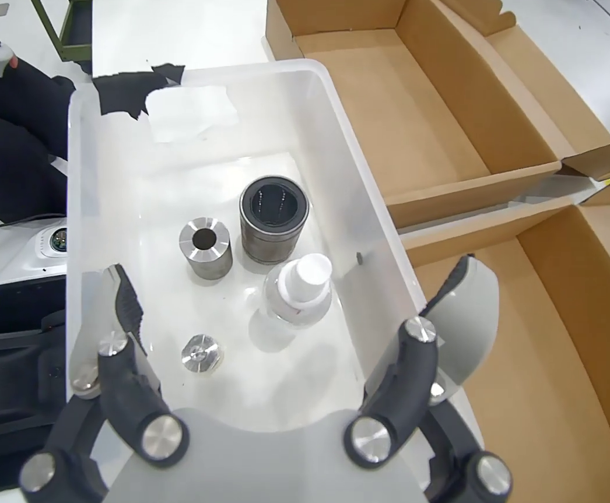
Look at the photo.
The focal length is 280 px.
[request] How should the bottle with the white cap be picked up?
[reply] Grip it gently around its body and keep it upright
[request] Distance, the steel bushing seen at 205,246 to the spot seen at 200,353?
[reply] 0.081 m or so.
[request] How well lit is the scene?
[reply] The scene is brightly lit, and the objects in the bin are easy to see.
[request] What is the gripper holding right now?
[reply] Nothing, it's empty
